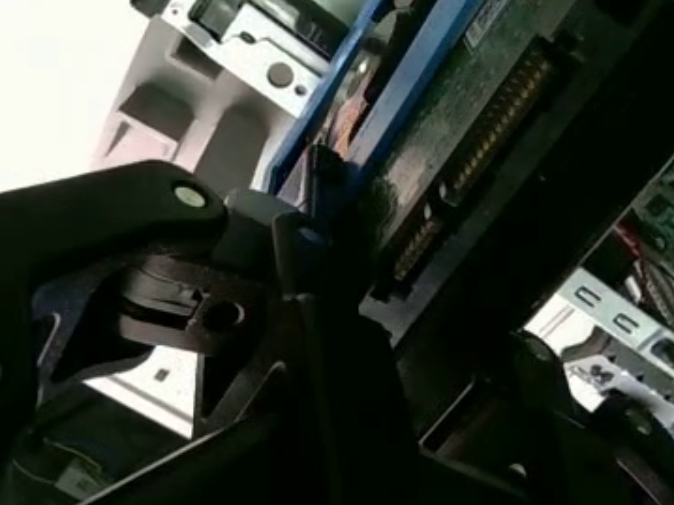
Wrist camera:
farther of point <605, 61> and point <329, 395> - point <605, 61>
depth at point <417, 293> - 12.5 centimeters
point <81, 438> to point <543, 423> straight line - 177.2 centimeters
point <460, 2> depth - 13.6 centimeters
